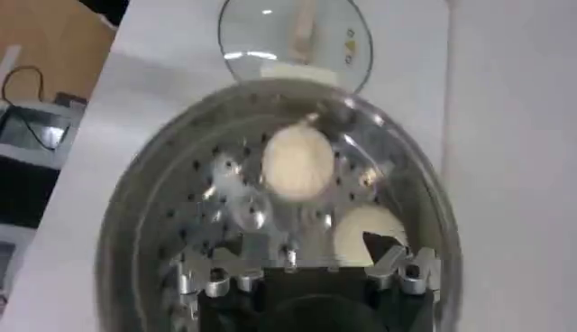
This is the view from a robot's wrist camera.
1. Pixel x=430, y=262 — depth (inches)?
I'd estimate 5.3 inches.
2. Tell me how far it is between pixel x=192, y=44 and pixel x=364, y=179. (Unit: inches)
My estimate is 14.7 inches.
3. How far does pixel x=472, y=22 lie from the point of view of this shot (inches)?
Pixel x=472, y=22 sits about 24.5 inches away.
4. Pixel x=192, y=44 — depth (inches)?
I'd say 19.5 inches.
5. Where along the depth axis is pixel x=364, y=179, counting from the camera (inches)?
About 13.0 inches.
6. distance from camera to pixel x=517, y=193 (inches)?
It's about 21.2 inches away.
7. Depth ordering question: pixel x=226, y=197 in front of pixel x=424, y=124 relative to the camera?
yes
